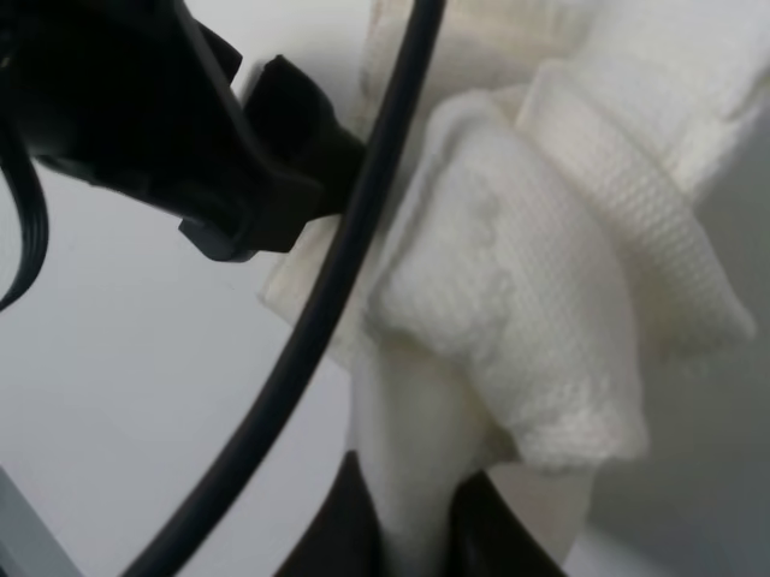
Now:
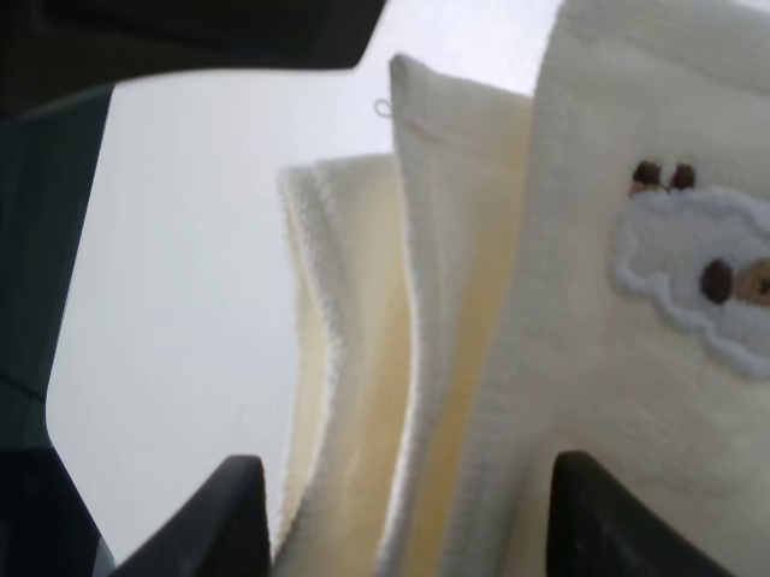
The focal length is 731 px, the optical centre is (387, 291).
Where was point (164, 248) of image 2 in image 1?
out of view
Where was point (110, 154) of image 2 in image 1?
out of view
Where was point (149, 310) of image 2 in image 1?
out of view
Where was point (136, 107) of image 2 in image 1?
out of view
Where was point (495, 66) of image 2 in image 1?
out of view
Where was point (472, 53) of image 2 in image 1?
out of view
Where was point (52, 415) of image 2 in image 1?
out of view
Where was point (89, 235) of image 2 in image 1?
out of view
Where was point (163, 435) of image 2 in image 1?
out of view
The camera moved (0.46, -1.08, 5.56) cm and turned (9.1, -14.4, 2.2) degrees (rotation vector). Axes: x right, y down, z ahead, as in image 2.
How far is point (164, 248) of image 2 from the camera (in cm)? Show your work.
Match in image 1: out of view, so can't triangulate
Depth by eye: about 38.9 cm
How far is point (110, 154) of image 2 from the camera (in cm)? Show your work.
Match in image 1: out of view, so can't triangulate
Depth by eye: about 45.1 cm
